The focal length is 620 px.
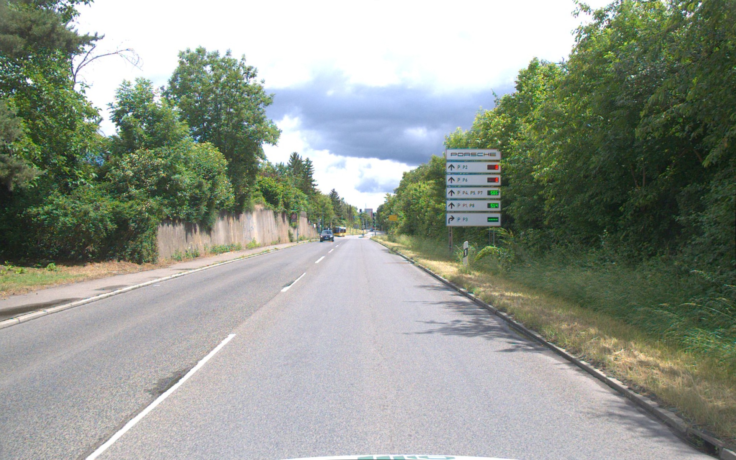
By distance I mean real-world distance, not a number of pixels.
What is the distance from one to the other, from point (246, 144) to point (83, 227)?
21115 mm

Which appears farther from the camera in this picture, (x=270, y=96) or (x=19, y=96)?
(x=270, y=96)

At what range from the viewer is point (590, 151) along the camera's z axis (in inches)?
664

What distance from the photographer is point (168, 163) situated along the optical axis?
81.3ft

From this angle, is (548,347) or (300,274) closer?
(548,347)

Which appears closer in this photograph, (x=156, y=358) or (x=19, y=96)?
(x=156, y=358)

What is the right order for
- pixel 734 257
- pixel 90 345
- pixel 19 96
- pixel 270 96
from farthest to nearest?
pixel 270 96 → pixel 19 96 → pixel 734 257 → pixel 90 345

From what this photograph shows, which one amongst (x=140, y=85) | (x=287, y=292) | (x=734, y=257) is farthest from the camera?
(x=140, y=85)

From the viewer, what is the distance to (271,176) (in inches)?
2837

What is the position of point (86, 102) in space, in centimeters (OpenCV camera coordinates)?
(-1031, -424, 2221)

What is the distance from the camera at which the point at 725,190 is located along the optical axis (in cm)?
986

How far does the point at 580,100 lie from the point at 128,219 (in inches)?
624

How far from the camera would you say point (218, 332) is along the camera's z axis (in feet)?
30.3

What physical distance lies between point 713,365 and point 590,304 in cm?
529

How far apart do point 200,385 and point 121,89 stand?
889 inches

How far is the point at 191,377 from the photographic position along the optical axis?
21.2 ft

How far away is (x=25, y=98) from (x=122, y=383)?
62.7 feet

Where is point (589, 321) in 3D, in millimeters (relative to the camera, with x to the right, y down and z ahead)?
(3451, 1447, 9894)

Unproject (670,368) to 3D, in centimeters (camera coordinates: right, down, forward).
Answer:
(305, 140, 637)

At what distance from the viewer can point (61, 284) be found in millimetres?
17493

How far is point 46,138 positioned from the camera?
74.2ft

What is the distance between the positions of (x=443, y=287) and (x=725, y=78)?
28.3ft

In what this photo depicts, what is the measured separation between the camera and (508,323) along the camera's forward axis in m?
10.3
